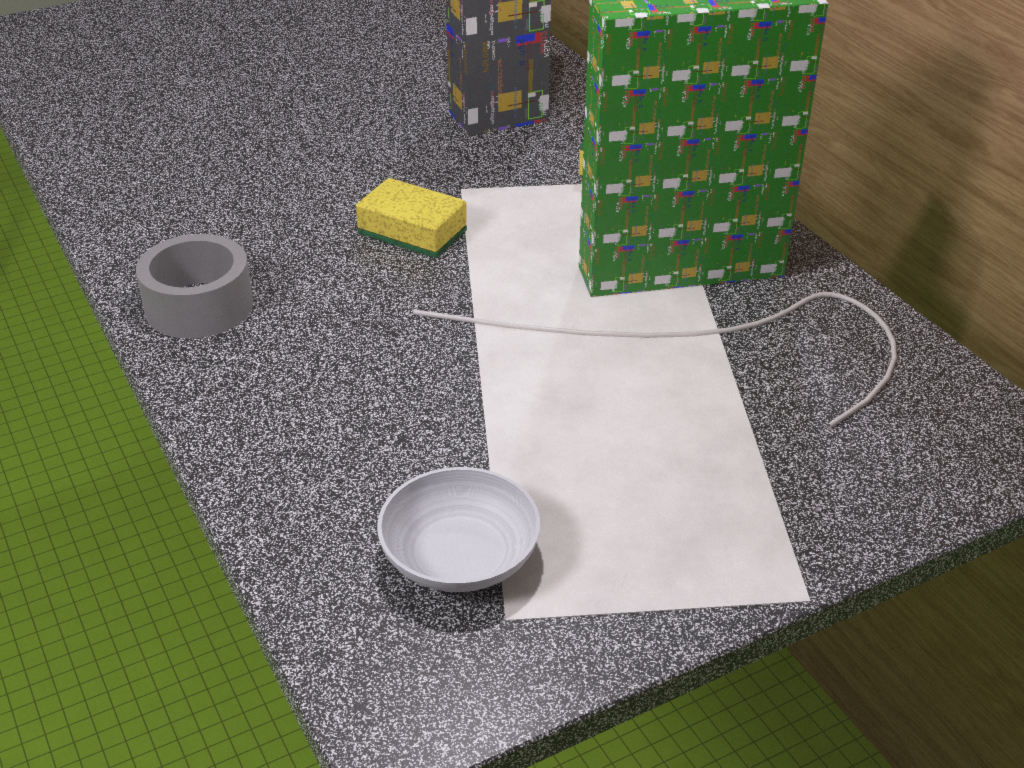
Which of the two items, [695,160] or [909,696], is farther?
[909,696]

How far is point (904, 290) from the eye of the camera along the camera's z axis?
1502 mm

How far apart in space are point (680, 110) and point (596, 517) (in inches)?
14.44

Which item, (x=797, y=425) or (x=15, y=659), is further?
(x=15, y=659)

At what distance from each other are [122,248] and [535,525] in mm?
580

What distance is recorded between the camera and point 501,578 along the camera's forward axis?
0.929 m

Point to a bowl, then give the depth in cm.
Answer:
(458,528), 99.9 cm

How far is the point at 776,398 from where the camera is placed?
112.8cm

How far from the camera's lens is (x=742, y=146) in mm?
1166

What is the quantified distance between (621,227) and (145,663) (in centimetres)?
114.9

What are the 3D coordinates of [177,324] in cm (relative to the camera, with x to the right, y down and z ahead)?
(-30.1, -5.3, 118.2)

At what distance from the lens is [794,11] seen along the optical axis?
1.092 meters

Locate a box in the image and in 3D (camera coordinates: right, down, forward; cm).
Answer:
(694, 139), at (16.0, -21.4, 115.2)

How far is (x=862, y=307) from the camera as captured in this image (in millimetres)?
1226

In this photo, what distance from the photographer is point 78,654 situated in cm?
197.7

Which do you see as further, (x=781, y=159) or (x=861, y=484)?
(x=781, y=159)

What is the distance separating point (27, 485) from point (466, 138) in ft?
3.913

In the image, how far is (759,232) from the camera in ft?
4.030

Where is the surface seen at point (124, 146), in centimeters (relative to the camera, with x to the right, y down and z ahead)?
(-43.1, -26.4, 146.4)
